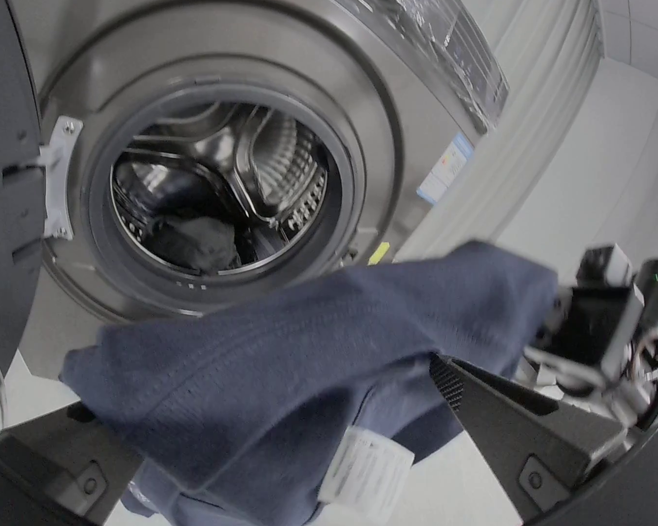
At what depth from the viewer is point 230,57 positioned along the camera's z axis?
156 mm

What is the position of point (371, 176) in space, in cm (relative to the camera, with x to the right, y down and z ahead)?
(5.5, -11.0, 30.9)

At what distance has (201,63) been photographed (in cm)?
14.9

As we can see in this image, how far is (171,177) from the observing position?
0.46 m

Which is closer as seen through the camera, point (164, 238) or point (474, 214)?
point (164, 238)

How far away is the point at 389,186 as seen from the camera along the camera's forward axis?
334 mm

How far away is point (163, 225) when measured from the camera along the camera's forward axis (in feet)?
1.25

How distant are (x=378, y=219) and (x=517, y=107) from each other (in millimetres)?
1485

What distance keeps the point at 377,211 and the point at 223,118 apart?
0.34m

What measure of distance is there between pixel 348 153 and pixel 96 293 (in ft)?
1.18

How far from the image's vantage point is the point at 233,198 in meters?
0.55

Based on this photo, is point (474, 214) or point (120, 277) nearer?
point (120, 277)

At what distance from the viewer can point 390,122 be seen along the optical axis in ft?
0.85

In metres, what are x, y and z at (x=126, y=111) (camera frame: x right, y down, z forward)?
(-0.164, -0.121, 0.144)

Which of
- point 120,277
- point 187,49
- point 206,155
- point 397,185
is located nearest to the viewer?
point 187,49

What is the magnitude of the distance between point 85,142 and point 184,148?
0.31m

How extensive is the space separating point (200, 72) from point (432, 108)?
25.9 cm

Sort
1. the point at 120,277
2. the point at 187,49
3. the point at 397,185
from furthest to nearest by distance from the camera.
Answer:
the point at 397,185 → the point at 120,277 → the point at 187,49

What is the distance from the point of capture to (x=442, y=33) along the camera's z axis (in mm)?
192

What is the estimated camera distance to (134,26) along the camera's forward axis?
103mm

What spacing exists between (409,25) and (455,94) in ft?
0.39

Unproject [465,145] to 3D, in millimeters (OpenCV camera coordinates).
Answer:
(209, -172, 332)
